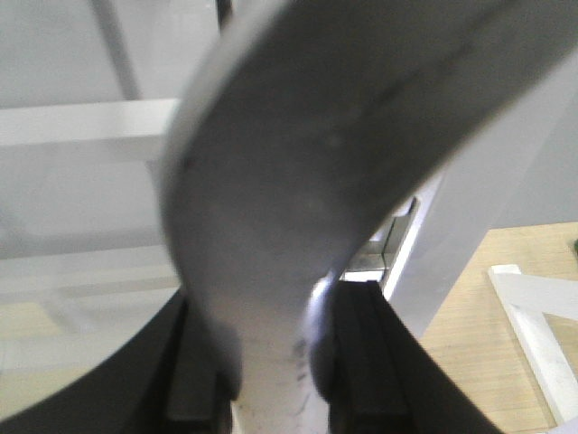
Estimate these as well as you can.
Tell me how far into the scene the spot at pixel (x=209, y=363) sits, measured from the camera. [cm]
8.2 centimetres

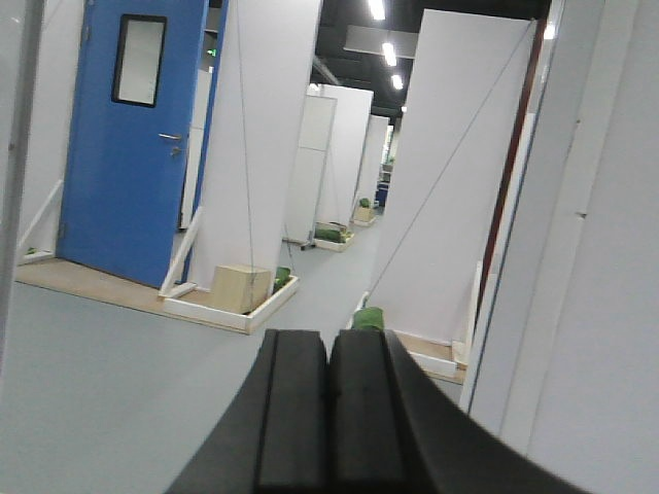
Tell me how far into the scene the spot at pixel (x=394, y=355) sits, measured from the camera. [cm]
10.5 centimetres

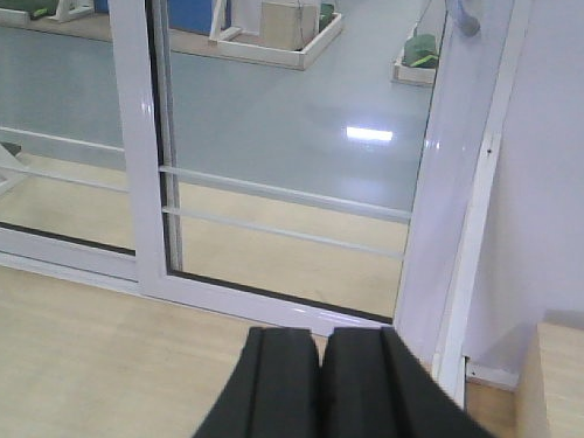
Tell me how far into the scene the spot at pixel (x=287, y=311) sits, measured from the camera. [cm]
140.3 centimetres

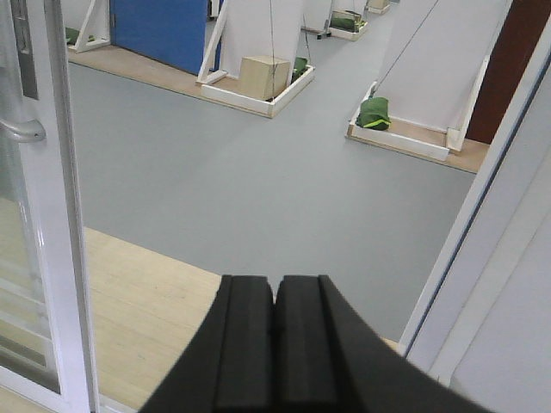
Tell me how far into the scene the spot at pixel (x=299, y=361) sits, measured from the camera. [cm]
8.0 centimetres

